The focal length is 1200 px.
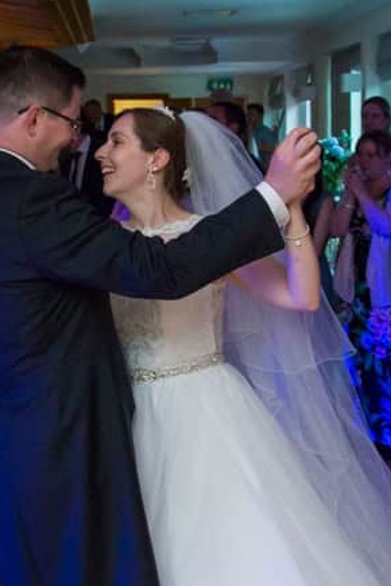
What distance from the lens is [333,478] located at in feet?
8.52

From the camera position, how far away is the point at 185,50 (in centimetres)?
2135

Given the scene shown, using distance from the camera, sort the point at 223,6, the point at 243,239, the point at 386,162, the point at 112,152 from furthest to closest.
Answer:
the point at 223,6
the point at 386,162
the point at 112,152
the point at 243,239

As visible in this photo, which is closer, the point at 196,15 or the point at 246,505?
the point at 246,505

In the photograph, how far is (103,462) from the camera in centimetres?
214

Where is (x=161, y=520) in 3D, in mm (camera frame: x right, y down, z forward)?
(-66, 439, 2302)

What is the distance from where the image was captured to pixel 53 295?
2.10 meters

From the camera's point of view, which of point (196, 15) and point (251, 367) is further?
point (196, 15)

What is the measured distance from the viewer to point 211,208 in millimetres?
2637

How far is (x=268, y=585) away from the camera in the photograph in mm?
2214

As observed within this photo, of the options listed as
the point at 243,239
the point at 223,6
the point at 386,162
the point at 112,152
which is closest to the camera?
the point at 243,239

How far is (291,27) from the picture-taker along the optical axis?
57.7ft

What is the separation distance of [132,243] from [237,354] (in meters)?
0.73

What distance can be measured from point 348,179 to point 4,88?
356 centimetres

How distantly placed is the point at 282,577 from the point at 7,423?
1.92 feet

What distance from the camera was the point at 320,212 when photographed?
5761 millimetres

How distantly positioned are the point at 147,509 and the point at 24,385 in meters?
0.40

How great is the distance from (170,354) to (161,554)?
41cm

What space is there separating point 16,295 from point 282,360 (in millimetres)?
803

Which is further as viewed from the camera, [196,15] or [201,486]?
[196,15]

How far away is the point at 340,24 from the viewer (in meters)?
15.8

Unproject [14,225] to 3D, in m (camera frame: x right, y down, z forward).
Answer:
(-0.31, -0.11, 2.06)

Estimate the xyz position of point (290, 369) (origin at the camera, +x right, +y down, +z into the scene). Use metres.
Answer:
(0.21, 0.17, 2.70)
